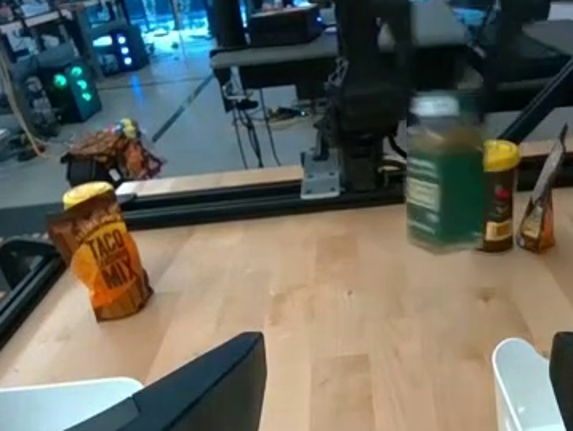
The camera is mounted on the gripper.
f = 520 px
Which is in closer range of the fingertips, the green-lidded jar at pixel column 445, row 186 or the yellow lid at pixel column 503, row 156?
(A) the green-lidded jar (B) the yellow lid

(A)

